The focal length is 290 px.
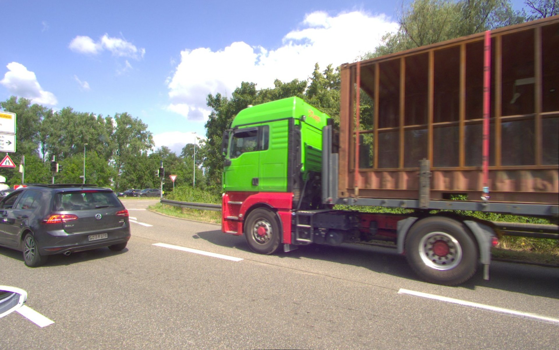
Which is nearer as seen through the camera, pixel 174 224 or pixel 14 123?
pixel 174 224

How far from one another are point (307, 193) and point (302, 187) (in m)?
0.27

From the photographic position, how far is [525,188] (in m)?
4.10

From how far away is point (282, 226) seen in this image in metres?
6.26

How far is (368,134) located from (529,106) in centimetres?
359

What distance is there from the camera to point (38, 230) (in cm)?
508

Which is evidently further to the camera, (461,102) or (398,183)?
(461,102)

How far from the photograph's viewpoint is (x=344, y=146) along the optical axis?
21.3 ft

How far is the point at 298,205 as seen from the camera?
6.26 m

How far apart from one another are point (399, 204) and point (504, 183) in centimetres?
147

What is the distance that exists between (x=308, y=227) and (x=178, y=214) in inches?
427

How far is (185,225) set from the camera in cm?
1156

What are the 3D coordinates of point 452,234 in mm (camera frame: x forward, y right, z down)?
(4553, 2753, 827)

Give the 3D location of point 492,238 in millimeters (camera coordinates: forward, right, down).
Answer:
(4272, 3178, 833)

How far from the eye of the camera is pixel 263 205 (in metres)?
7.22

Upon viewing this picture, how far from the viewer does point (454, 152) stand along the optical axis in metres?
6.68

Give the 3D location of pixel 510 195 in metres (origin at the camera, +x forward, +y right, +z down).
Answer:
(4.22, 3.40, 0.22)

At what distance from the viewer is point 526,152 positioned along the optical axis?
19.5 feet

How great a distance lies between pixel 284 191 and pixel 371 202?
1.94 metres

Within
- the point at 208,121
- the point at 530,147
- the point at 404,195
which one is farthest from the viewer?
the point at 208,121

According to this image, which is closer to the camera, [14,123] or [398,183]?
[398,183]

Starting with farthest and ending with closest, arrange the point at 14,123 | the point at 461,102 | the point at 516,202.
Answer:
the point at 14,123 > the point at 461,102 > the point at 516,202

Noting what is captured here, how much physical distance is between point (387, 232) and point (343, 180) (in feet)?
5.29
